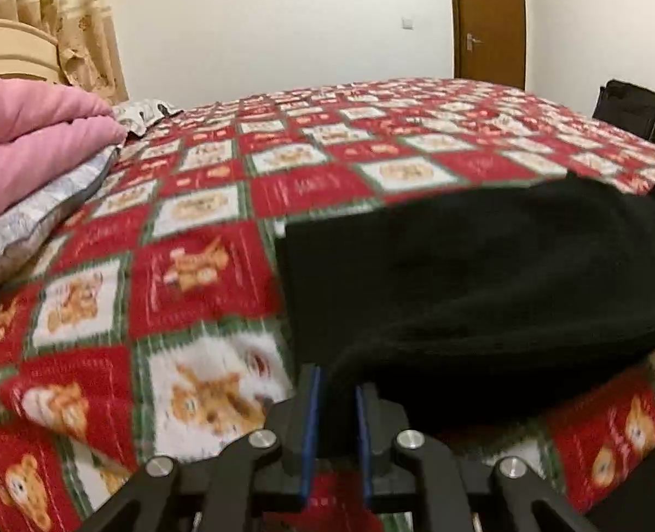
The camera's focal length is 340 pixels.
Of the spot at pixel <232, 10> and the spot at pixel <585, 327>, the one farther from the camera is the spot at pixel <232, 10>.
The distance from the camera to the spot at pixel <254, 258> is 20.7 centimetres.
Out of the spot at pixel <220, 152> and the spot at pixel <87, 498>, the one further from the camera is the spot at pixel <220, 152>.
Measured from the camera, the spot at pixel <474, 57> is 228.6 centimetres away.
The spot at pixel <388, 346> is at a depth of 11.5 centimetres.
